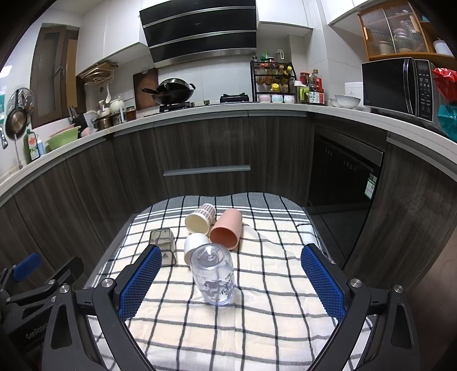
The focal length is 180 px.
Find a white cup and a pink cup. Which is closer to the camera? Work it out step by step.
White cup: pixel (194, 240), depth ≈ 38.4 cm
Pink cup: pixel (226, 232), depth ≈ 43.8 cm
Depths: 38.4 < 43.8
Closer to the camera: white cup
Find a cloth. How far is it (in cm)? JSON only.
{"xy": [276, 325], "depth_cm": 24.7}
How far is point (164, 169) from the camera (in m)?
1.123
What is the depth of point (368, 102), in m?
0.567
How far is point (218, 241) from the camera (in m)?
0.437
